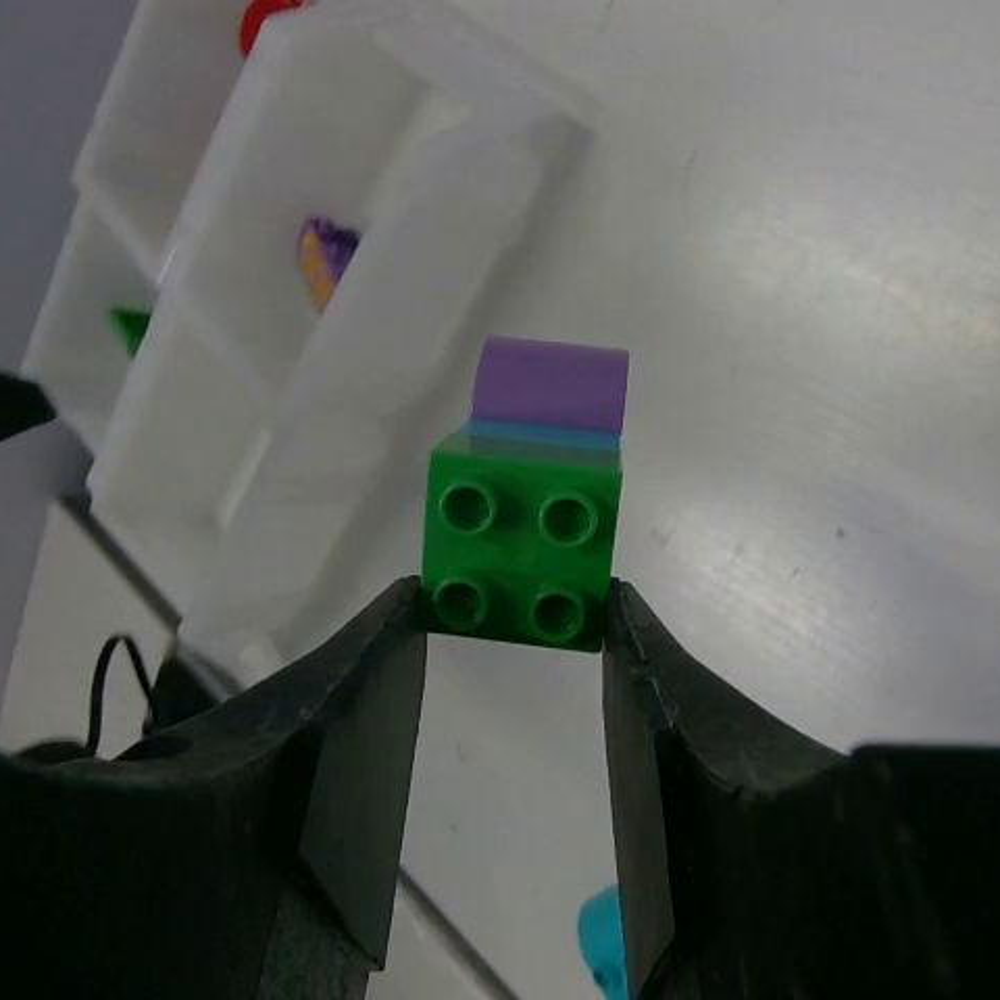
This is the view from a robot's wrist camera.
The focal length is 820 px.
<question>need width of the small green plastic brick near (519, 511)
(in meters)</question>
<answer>0.03m</answer>
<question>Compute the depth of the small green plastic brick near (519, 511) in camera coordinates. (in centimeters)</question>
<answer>13cm</answer>
